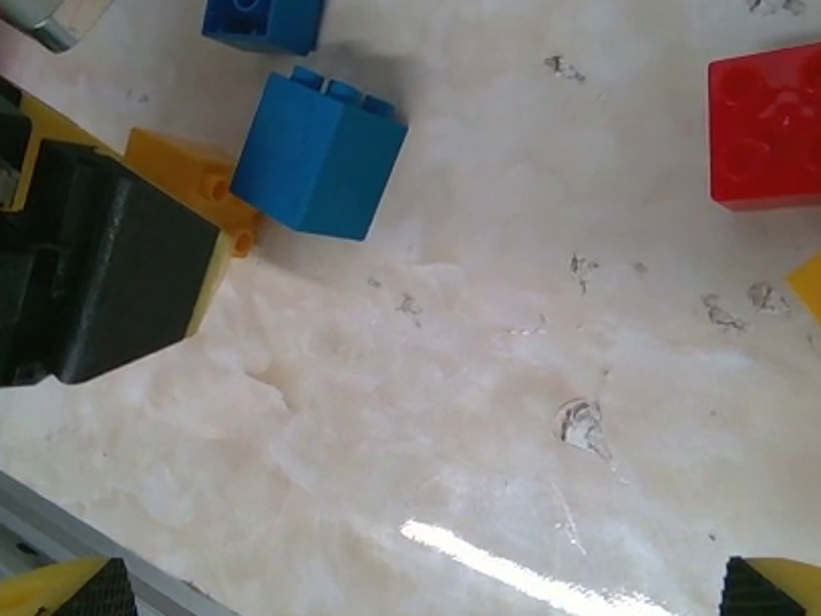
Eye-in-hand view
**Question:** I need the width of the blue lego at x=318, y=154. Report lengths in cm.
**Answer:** approximately 4.4cm

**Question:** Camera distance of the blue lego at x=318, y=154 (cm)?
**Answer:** approximately 22.1cm

